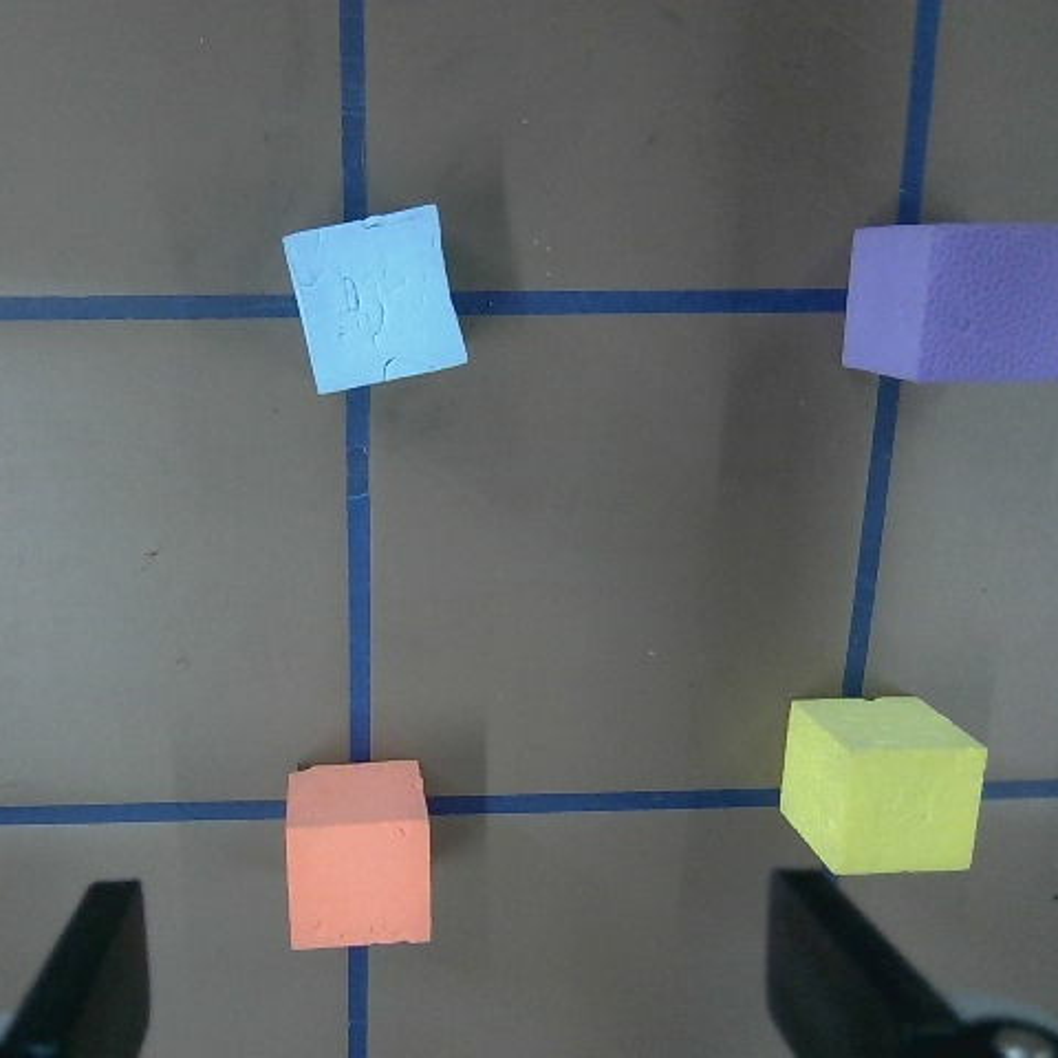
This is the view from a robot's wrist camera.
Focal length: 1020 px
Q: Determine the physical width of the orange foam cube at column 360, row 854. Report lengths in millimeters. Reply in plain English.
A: To fit around the orange foam cube at column 360, row 854, the fingers should spread 61 mm.
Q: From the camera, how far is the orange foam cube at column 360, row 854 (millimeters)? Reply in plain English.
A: The depth of the orange foam cube at column 360, row 854 is 435 mm.
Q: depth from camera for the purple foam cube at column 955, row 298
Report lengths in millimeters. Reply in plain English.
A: In this image, the depth of the purple foam cube at column 955, row 298 is roughly 390 mm.
